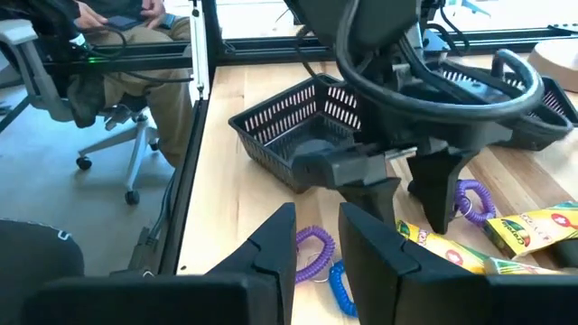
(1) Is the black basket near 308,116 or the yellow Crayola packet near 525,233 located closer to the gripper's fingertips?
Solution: The yellow Crayola packet
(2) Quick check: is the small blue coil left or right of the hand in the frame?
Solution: Right
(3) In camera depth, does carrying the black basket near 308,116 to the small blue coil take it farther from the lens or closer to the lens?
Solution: Closer
